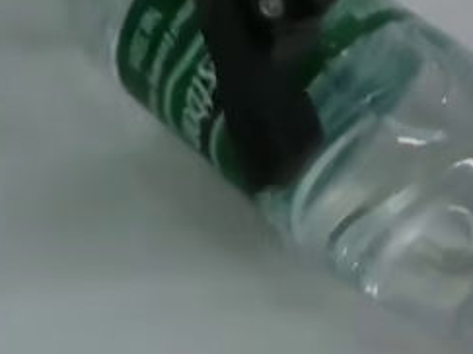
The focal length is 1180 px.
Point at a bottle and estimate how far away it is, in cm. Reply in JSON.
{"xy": [380, 166], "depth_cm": 25.1}
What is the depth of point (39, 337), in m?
0.29
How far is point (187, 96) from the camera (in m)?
0.28
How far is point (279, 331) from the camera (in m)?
0.28
